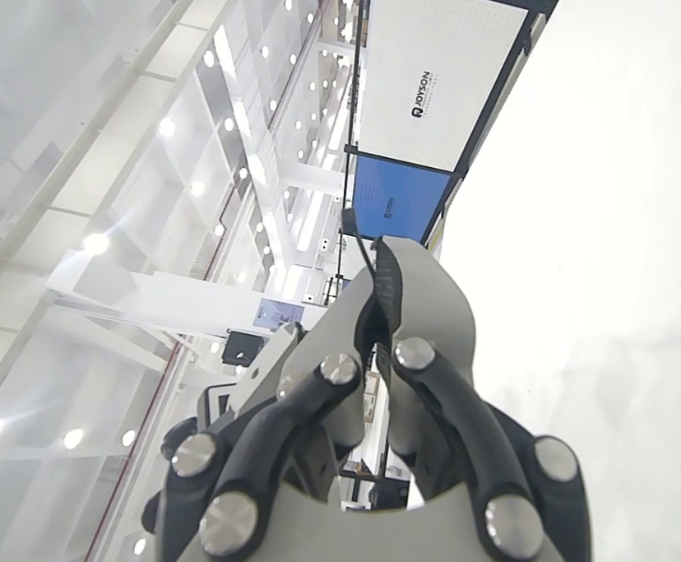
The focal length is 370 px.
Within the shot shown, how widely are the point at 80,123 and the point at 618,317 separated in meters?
4.48

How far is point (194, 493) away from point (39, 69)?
14.199 ft

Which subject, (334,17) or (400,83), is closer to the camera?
(400,83)

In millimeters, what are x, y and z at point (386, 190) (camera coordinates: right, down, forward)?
(368, -680, 2691)

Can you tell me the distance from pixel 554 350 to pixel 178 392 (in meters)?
5.66

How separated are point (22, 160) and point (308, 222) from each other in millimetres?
3304

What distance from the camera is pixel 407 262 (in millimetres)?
113

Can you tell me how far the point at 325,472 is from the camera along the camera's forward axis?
0.295 ft

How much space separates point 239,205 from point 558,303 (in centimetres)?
569.9

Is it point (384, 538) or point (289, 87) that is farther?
point (289, 87)

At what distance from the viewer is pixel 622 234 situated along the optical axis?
0.18m

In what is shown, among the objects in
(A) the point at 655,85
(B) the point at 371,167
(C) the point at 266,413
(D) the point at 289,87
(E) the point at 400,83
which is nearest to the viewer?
(C) the point at 266,413

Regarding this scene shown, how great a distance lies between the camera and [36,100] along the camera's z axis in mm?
3343

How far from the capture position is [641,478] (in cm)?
14.8

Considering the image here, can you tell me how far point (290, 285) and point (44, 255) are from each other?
122.65 inches

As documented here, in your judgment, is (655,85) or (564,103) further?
(564,103)

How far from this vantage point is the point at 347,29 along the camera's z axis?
5.59 metres

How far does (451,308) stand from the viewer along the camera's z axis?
10.0 cm

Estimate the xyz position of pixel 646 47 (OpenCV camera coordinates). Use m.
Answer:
(0.184, -0.141, 0.187)

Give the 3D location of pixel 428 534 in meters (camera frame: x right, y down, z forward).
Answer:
(0.015, 0.042, 0.060)

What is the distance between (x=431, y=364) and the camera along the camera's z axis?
83mm

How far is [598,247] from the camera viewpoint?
0.20 metres

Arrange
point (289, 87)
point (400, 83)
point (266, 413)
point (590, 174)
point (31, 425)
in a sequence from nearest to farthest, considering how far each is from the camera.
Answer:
point (266, 413) < point (590, 174) < point (400, 83) < point (31, 425) < point (289, 87)
